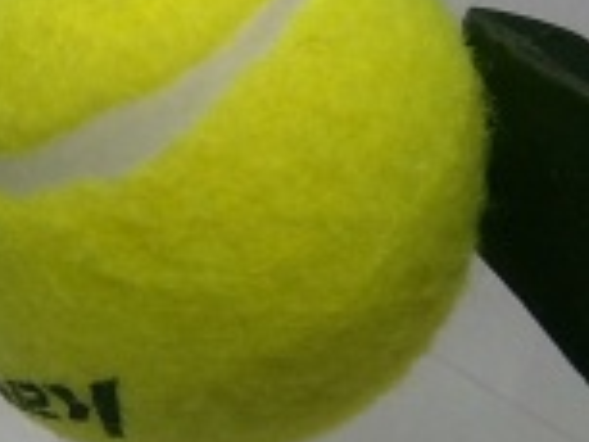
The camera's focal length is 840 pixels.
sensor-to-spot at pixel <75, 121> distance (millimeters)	63
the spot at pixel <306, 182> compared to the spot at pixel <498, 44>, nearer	spot at pixel <306, 182>
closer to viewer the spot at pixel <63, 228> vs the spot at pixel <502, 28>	spot at pixel <63, 228>
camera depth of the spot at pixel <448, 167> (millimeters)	77
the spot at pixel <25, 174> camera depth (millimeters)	64
